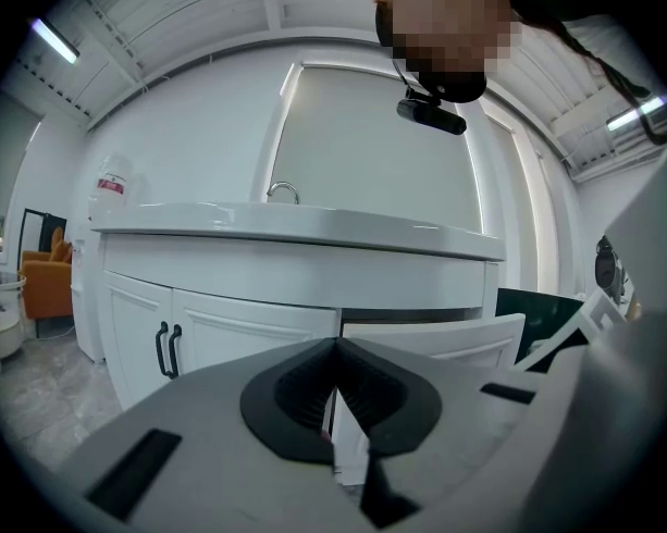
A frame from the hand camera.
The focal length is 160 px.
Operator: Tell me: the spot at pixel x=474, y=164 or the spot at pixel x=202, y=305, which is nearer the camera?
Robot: spot at pixel x=202, y=305
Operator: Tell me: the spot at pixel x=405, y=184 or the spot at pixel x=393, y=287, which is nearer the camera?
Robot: spot at pixel x=393, y=287
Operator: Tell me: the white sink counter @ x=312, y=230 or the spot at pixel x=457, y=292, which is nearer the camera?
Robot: white sink counter @ x=312, y=230
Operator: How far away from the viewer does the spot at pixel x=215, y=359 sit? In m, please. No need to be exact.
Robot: 0.22
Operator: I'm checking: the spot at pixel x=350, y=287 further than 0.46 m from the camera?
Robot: No
